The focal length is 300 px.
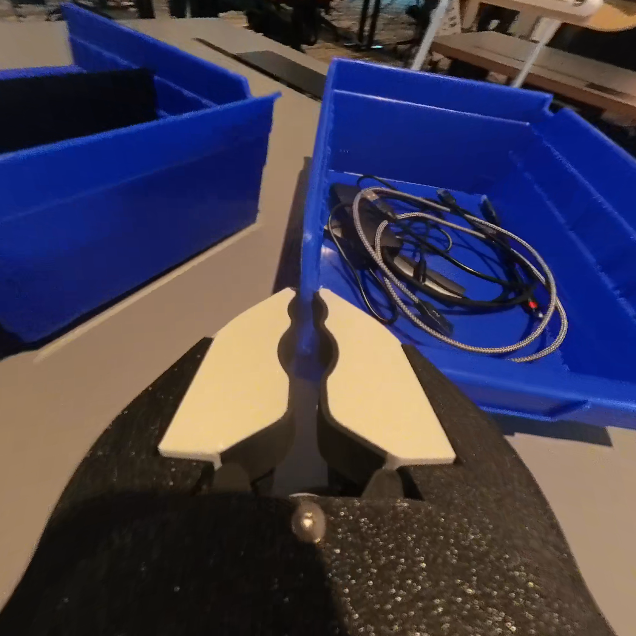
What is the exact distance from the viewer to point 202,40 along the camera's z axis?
61.1 centimetres

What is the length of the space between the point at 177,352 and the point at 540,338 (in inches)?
10.11

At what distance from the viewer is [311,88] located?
515 mm

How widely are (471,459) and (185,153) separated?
7.94 inches

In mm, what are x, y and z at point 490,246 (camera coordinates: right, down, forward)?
(162, -69, 294)

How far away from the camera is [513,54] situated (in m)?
1.398

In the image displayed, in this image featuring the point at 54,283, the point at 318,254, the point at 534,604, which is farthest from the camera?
the point at 54,283

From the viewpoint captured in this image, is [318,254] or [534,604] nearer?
[534,604]

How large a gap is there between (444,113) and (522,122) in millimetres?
74

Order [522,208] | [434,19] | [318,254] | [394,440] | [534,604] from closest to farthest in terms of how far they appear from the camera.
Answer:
[534,604], [394,440], [318,254], [522,208], [434,19]

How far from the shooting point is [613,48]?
2110mm

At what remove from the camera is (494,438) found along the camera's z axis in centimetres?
6.8

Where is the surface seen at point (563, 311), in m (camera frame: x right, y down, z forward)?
(0.175, -0.005, 0.226)

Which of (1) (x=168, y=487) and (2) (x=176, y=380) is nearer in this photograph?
(1) (x=168, y=487)

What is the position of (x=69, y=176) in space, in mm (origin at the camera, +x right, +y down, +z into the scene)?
(-115, -65, 134)

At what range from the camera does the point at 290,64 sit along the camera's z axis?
587 mm

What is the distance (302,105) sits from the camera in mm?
464

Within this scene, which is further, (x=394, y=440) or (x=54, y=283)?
(x=54, y=283)

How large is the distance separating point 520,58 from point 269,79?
1.528 metres

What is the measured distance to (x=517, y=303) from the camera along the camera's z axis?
0.237 m

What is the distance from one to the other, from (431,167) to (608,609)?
34.9cm

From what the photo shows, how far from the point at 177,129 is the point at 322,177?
0.085 metres

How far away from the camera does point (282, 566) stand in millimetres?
45
